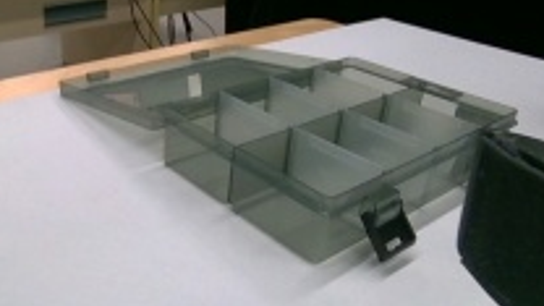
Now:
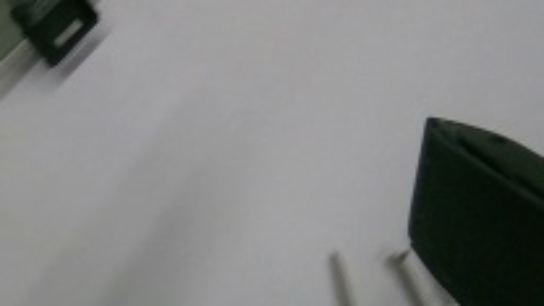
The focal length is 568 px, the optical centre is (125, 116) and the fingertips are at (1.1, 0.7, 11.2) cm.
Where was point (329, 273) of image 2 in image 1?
out of view
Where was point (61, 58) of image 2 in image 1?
[387, 259]
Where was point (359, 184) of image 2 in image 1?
out of view
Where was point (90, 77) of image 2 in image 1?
[407, 280]
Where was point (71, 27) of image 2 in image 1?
[394, 241]
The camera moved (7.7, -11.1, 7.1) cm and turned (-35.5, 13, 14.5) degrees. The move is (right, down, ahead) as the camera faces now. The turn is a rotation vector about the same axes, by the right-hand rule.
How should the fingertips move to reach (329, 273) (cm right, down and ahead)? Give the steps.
Match in image 1: out of view, so can't triangulate
Depth ≈ 17.1 cm
Right of the camera = (x - centre x) · depth / focal length = (329 - 125) · 17.1 / 568 = 6.1 cm
Down from the camera = (y - centre y) · depth / focal length = (273 - 116) · 17.1 / 568 = 4.7 cm
From the fingertips = (right, down, depth) - fingertips = (6.1, 4.7, 17.1) - (1.1, 0.7, 11.2) = (5.0, 4.0, 5.9) cm
Between the fingers? no
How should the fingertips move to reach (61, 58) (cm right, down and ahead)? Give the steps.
Match in image 1: (387, 259)
Lens distortion: small
With the camera's turn undone = (387, 259) rotated by (35.5, -13, -14.5) degrees = (235, -157)
Disparity in y = -157 - 58 = -215 px
Pixels from centre = -157 - 116 = -273 px
Depth = (focal length · move down - pixels from centre · move ahead) / disparity = (568 · (-11.1) - (-273) · 7.1) / (-215) = (-6304.8 - (-1938.3)) / (-215) = -4366.5 / (-215) = 20.3 cm
Right of the camera = (x - centre x) · depth / focal length = (61 - 125) · 20.3 / 568 = -2.3 cm
Down from the camera = (y - centre y) · depth / focal length = (58 - 116) · 20.3 / 568 = -2.1 cm
From the fingertips = (right, down, depth) - fingertips = (-2.3, -2.1, 20.3) - (1.1, 0.7, 11.2) = (-3.4, -2.8, 9.1) cm
Between the fingers? no
